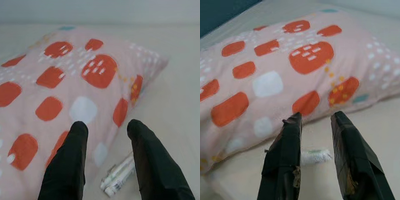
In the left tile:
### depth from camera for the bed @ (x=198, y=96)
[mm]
518 millimeters

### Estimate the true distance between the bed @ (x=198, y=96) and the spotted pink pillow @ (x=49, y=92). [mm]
425 millimeters

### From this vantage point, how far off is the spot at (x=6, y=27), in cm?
82 centimeters

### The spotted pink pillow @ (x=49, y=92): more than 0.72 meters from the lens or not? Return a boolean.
false

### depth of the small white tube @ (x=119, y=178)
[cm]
35 centimeters

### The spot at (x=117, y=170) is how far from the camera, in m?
0.36 meters

